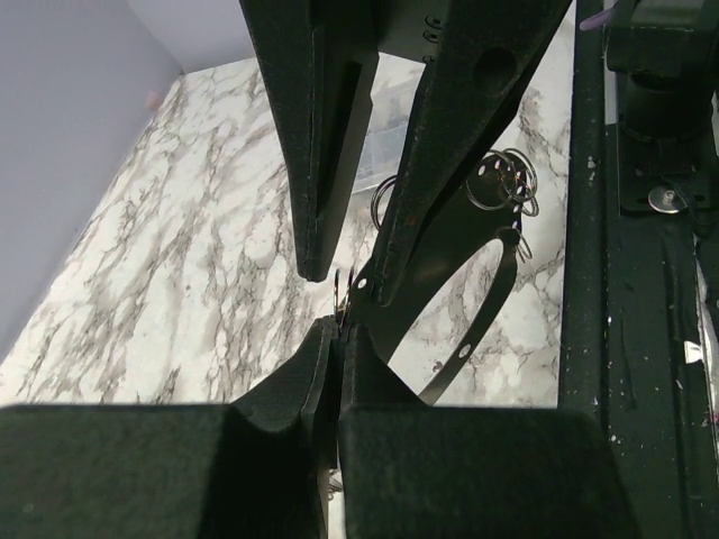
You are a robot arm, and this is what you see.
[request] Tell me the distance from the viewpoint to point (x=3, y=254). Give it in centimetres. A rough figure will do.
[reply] 62 centimetres.
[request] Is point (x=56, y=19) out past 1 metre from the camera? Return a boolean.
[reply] False
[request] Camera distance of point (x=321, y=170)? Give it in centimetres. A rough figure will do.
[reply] 12 centimetres.
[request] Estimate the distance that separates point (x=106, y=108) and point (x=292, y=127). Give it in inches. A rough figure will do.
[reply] 32 inches.
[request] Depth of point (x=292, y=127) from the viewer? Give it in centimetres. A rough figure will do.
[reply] 11 centimetres.
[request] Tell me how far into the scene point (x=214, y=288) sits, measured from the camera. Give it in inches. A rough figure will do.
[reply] 20 inches.
